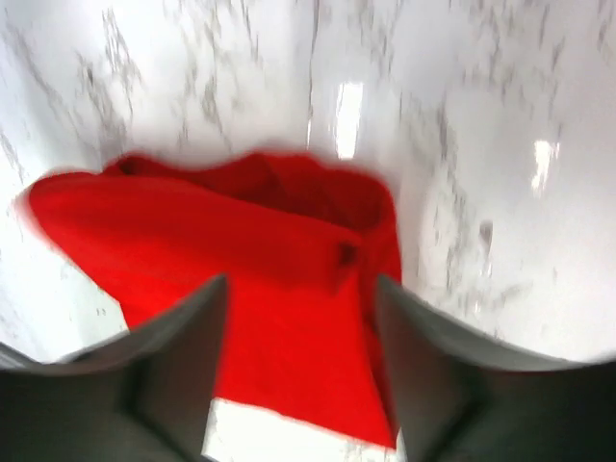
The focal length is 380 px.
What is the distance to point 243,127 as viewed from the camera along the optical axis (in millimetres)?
244

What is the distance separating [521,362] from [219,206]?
0.586 ft

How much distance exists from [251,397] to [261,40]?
0.936 ft

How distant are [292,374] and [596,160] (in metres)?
0.24

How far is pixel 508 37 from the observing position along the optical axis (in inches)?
6.55

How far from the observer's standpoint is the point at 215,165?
0.878ft

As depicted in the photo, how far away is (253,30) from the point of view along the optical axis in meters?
0.21

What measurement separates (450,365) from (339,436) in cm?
31.7

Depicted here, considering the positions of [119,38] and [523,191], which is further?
[119,38]

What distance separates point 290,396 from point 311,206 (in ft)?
0.55

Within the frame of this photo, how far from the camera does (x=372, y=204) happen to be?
0.736 feet

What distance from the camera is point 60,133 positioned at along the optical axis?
0.32m

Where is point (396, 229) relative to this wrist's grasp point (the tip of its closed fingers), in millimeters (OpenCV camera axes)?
(56, -22, 78)

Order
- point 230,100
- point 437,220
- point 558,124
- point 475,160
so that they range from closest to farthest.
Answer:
1. point 558,124
2. point 475,160
3. point 437,220
4. point 230,100

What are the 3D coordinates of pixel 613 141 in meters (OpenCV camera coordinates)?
(0.137, -0.041, 0.166)

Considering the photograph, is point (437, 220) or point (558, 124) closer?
point (558, 124)

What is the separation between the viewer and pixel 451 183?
20.4 cm

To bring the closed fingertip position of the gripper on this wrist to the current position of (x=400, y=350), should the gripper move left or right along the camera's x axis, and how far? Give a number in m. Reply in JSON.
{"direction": "right", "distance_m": 0.028}

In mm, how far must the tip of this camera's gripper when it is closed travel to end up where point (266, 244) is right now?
65

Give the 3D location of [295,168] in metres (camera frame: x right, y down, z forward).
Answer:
(-0.007, -0.039, 0.235)

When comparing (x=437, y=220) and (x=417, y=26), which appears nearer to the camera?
(x=417, y=26)

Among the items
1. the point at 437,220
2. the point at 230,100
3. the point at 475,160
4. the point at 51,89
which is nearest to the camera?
the point at 475,160

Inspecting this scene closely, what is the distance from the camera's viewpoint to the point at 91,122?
30.2cm

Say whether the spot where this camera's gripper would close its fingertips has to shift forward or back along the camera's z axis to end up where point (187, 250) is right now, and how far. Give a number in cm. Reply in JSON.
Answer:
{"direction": "forward", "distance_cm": 7.1}

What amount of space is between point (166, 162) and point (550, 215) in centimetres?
25.4

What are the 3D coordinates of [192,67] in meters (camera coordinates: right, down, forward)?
(-0.073, -0.106, 0.241)

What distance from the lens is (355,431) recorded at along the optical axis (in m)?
0.29
